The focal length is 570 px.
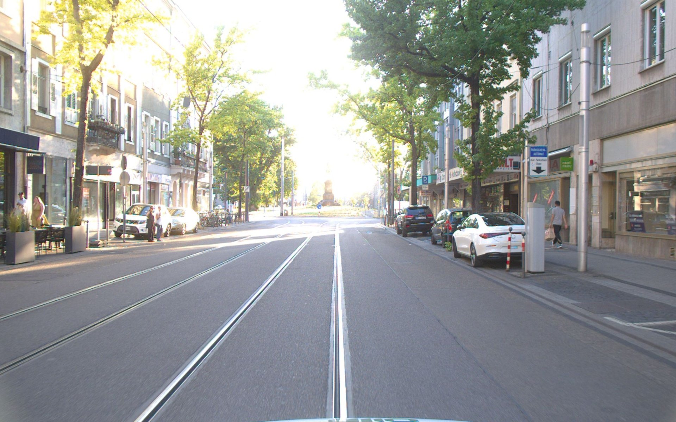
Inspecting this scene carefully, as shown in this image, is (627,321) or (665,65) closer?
(627,321)

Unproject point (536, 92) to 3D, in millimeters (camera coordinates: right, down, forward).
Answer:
(9282, -5273, 27313)

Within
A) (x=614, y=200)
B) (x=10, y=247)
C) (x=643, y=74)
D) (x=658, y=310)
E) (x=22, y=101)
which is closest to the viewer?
(x=658, y=310)

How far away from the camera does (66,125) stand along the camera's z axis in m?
28.6

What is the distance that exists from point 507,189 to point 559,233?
35.8 ft

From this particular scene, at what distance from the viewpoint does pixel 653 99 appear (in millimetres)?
16906

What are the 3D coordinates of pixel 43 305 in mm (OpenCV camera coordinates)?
(-4622, 1448, 8769)

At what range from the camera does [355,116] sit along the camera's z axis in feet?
125

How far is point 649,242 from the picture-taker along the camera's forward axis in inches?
679

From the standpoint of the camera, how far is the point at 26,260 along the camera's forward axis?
51.2 ft

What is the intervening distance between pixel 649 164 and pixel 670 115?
5.67 ft

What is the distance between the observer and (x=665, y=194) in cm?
2043

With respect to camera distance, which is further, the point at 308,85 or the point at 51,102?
the point at 308,85

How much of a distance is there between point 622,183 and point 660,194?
7.97 feet

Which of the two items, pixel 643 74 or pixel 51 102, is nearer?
pixel 643 74

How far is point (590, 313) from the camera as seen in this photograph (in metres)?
9.04

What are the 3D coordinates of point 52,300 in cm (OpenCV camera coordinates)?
(-466, 142, 911)

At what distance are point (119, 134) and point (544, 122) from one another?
23591 mm

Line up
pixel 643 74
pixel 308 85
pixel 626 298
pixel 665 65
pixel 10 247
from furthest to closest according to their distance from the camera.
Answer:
pixel 308 85 > pixel 643 74 > pixel 665 65 > pixel 10 247 > pixel 626 298

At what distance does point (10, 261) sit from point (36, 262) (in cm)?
88

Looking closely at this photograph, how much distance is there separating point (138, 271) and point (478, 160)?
477 inches

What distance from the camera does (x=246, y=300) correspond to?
951 centimetres

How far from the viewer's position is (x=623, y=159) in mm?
18886
